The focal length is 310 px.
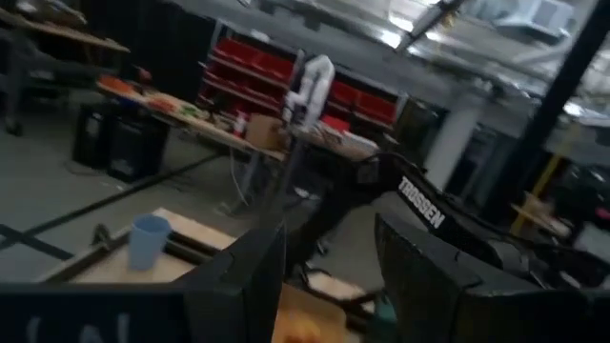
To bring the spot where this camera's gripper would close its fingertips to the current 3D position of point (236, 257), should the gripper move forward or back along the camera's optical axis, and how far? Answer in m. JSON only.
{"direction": "back", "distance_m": 0.039}

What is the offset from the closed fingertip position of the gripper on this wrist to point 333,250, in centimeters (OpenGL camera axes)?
(26.4, -77.4, -313.1)

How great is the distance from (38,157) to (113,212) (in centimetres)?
109.7

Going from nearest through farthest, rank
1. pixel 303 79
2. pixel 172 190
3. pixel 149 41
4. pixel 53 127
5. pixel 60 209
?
pixel 60 209, pixel 303 79, pixel 172 190, pixel 53 127, pixel 149 41

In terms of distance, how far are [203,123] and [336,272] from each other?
1954mm

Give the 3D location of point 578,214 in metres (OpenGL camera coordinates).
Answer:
(3.593, -0.534, -4.045)

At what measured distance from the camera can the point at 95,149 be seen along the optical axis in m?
2.999

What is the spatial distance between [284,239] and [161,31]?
510.7cm

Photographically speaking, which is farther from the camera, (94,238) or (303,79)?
(303,79)

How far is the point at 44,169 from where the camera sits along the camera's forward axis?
8.756 ft

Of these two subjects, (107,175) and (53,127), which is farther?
(53,127)

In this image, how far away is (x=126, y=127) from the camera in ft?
9.699

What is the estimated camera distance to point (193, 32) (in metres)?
4.421

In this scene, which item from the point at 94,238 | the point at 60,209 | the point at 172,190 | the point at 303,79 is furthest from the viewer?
the point at 172,190

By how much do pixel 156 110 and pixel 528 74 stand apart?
5.098m

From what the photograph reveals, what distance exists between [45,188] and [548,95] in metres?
3.149

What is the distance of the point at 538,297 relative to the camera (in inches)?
1.69

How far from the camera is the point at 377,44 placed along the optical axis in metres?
4.750

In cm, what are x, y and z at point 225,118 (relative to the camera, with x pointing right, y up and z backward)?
(-91.0, 62.4, -344.0)

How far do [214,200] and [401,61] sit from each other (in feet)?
11.559

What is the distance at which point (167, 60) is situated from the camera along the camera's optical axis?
4.407m

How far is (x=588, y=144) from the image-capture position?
14.747ft

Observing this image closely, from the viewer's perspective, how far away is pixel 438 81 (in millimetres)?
4830

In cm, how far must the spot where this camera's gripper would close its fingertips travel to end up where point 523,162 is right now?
65.1

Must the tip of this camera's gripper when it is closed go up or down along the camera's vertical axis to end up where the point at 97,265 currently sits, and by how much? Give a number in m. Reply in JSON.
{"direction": "down", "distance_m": 0.171}

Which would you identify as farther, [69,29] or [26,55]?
[69,29]

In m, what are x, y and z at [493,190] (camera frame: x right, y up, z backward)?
(0.394, -0.033, -0.648)
